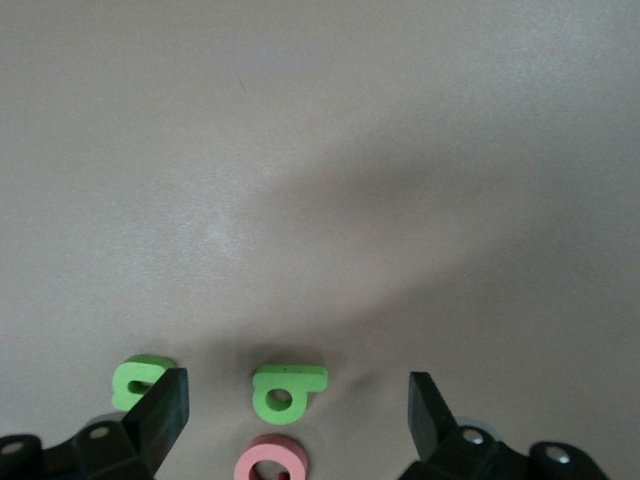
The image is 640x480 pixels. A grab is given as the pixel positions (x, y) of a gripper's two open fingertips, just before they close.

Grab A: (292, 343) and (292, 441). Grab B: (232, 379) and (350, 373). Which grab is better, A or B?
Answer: B

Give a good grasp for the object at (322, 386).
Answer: [[227, 379], [352, 400]]

